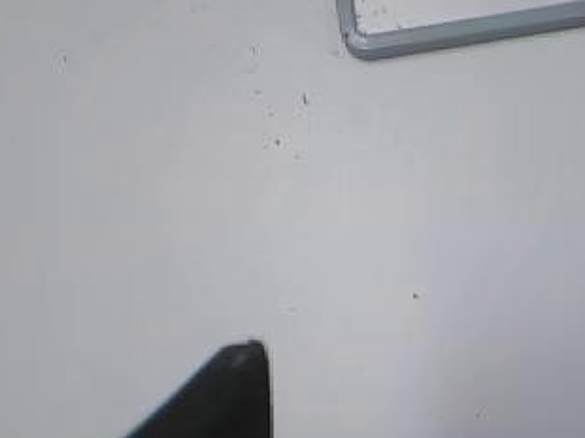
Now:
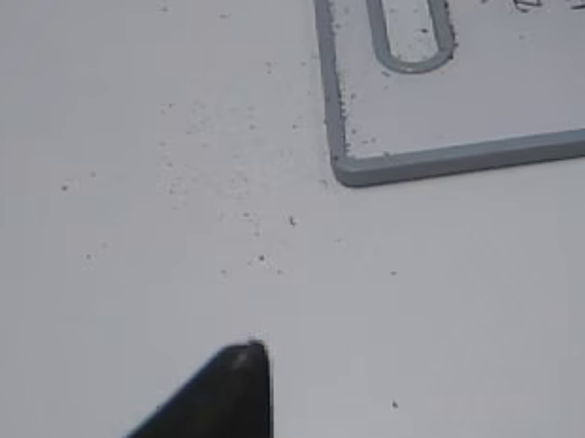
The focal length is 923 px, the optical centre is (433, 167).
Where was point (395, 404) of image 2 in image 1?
[416, 303]
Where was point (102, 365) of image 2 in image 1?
[136, 258]
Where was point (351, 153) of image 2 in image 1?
[362, 27]
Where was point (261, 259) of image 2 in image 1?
[278, 146]
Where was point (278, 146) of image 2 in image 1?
[284, 11]
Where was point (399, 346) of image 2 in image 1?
[418, 243]
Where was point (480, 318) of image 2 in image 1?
[496, 214]
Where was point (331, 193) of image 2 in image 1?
[343, 66]
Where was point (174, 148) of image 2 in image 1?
[174, 11]
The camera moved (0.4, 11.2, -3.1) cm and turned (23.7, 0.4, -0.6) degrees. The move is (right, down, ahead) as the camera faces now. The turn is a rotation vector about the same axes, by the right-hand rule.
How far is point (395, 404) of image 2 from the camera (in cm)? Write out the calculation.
Same point in image 1: (416, 303)
Lens distortion: small
With the camera's turn undone = (416, 303) rotated by (-23.7, -0.4, 0.6) degrees = (402, 745)
Shift in y = 745 − 404 = 341 px
Pixels from centre = 745 − 167 = 578 px
Depth = (focal length × move down − pixels from centre × move ahead) ÷ shift = (923 × 11.2 − 578 × (-3.1)) ÷ 341 = (10337.6 − (-1791.8)) ÷ 341 = 12129.4 ÷ 341 = 35.6 cm
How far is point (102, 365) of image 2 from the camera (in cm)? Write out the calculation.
Same point in image 1: (136, 258)
Lens distortion: small
With the camera's turn undone = (136, 258) rotated by (-23.7, -0.4, 0.6) degrees = (83, 683)
Shift in y = 683 − 365 = 318 px
Pixels from centre = 683 − 167 = 516 px
Depth = (focal length × move down − pixels from centre × move ahead) ÷ shift = (923 × 11.2 − 516 × (-3.1)) ÷ 318 = (10337.6 − (-1599.6)) ÷ 318 = 11937.2 ÷ 318 = 37.5 cm
